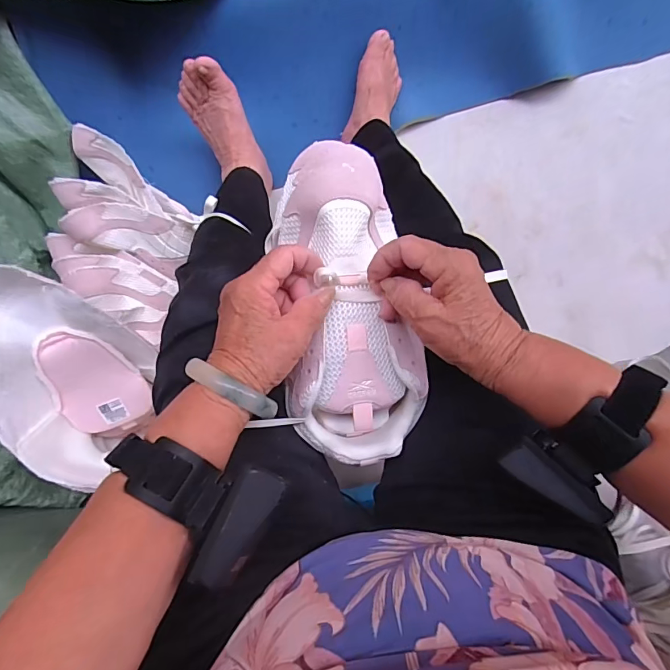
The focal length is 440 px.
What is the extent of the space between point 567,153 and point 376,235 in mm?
555

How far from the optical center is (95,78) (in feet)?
2.134

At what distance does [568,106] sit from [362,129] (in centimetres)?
37.2

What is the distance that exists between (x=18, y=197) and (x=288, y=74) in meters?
0.435

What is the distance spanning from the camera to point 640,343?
2.475ft

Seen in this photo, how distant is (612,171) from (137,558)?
2.780 feet

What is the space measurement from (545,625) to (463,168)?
2.149ft

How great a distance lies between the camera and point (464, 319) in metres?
0.280

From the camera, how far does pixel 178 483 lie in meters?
0.247

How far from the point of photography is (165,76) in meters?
0.708

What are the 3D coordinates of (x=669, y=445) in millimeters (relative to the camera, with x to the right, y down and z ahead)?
(178, 59, 236)

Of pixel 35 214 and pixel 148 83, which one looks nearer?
pixel 35 214

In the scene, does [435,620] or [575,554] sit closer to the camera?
[435,620]

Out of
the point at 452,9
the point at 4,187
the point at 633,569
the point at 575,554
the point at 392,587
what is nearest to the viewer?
the point at 392,587

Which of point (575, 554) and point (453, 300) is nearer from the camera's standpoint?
point (453, 300)

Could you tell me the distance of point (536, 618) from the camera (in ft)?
0.845

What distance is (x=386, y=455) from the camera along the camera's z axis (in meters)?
0.363

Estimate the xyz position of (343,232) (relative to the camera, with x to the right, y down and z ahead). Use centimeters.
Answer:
(0.7, -7.9, 34.2)

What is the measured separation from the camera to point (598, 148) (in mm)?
738

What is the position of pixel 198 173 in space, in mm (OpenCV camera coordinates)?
(-242, -285, 784)

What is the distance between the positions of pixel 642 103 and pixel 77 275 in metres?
0.913

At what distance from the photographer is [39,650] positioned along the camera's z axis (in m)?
0.198

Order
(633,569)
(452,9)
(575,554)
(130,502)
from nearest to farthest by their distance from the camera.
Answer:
1. (130,502)
2. (575,554)
3. (633,569)
4. (452,9)
